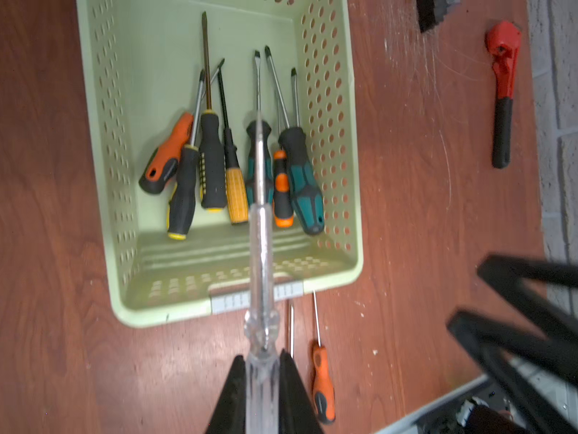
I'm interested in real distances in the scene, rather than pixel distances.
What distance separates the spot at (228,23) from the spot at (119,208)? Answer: About 8.8 inches apart.
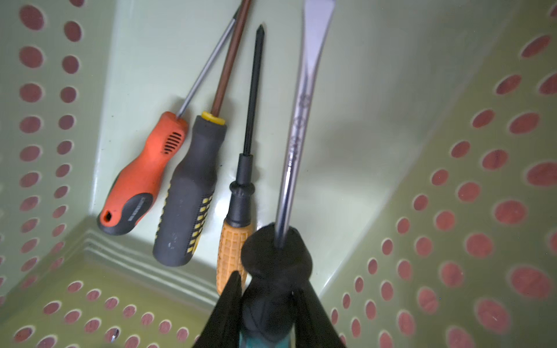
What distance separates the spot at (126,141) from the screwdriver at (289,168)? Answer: About 4.7 inches apart.
